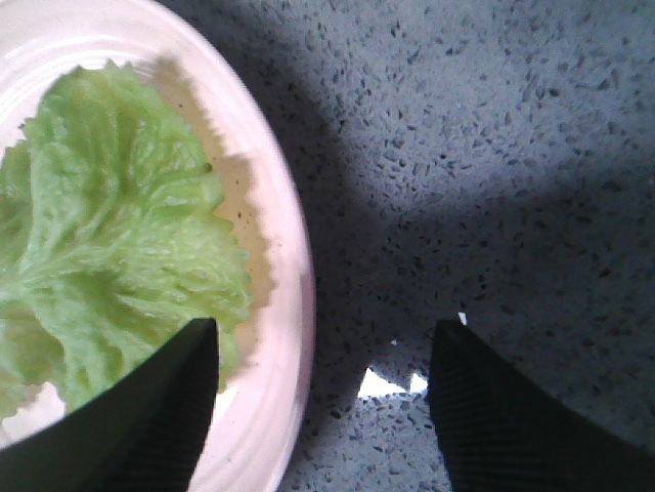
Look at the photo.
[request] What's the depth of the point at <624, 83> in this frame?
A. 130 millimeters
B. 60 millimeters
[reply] A
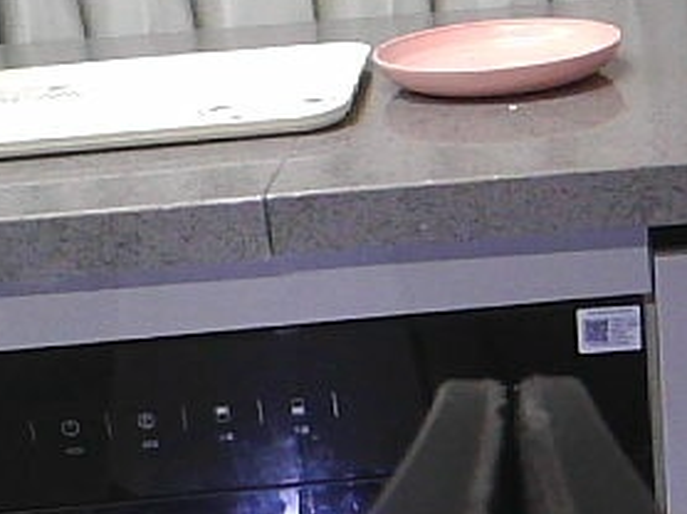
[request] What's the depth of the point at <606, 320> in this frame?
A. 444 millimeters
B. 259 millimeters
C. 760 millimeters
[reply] C
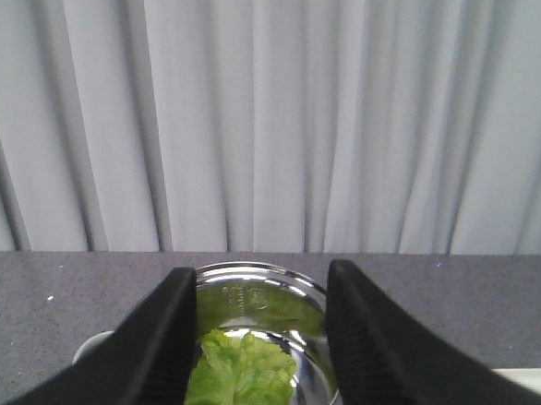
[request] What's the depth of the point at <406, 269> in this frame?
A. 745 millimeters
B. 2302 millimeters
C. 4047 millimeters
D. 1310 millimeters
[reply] A
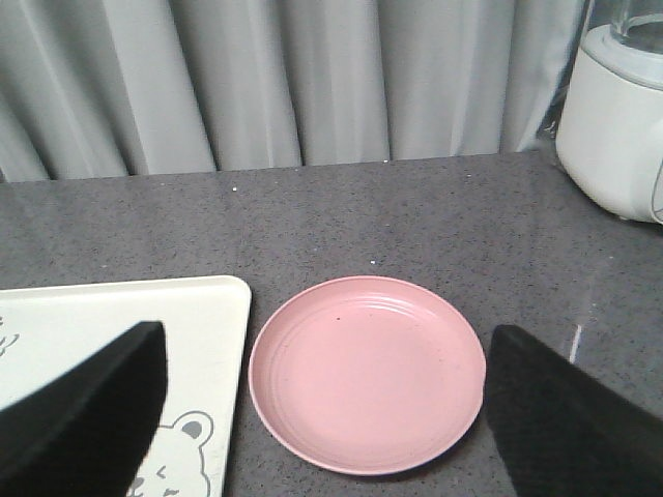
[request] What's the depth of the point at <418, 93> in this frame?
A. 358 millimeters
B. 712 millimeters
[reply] B
